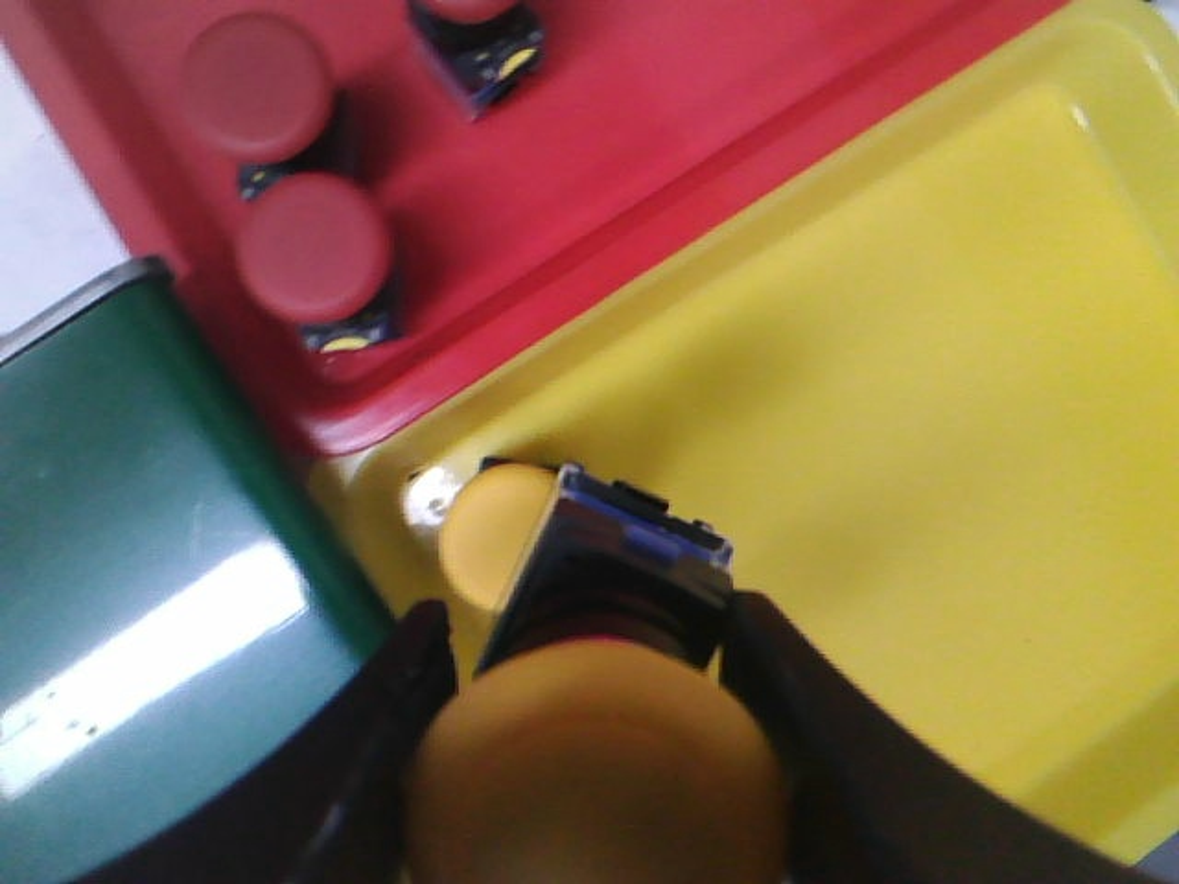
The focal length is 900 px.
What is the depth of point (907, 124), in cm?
31.3
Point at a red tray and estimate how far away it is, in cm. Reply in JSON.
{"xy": [669, 111], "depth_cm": 32.1}
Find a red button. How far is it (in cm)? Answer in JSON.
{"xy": [314, 244], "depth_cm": 23.5}
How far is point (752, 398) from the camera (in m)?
0.323
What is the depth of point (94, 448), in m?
0.236
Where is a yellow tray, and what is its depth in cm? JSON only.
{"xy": [903, 376], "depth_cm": 32.8}
